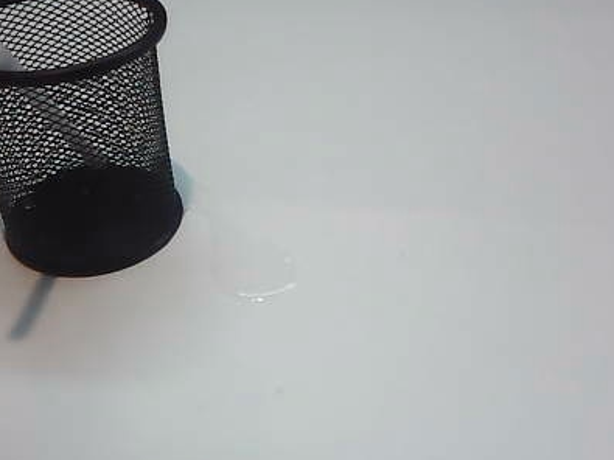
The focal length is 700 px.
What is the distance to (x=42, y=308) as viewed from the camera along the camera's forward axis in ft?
0.934

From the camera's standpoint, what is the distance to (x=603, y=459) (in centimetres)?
23.7

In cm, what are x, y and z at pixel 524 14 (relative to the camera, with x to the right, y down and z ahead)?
(15.4, -15.4, 52.3)

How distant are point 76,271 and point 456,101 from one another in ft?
0.793

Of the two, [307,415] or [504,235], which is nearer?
[307,415]

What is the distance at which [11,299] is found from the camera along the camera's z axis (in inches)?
11.36

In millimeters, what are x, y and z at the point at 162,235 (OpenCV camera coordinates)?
(-66, 2, 317)

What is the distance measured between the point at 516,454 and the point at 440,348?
0.048m

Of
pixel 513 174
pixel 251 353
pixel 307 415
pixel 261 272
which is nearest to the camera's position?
pixel 307 415

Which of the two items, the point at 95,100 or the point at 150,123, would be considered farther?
the point at 150,123

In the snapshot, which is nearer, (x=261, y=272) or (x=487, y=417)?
(x=487, y=417)

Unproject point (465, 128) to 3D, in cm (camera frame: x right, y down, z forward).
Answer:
(8.7, -5.6, 40.0)

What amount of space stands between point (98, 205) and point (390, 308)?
0.419 feet

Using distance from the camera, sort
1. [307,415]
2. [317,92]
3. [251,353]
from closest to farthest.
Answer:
[307,415] < [251,353] < [317,92]

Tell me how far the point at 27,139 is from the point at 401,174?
0.185 m

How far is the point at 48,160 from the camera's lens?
0.888ft

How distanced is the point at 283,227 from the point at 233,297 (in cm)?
5.1

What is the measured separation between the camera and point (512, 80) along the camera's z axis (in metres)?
0.444

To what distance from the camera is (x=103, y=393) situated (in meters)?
0.251

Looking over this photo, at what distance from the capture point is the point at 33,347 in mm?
268

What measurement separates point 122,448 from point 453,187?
20.4 centimetres

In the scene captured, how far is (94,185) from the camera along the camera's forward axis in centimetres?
28.4

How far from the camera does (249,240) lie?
32.1cm
